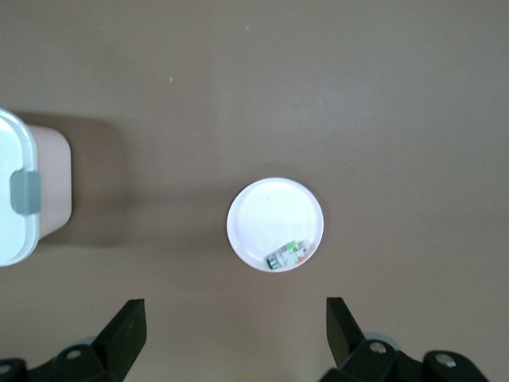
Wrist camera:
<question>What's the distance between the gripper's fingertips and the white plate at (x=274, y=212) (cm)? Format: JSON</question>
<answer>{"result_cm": 44}</answer>
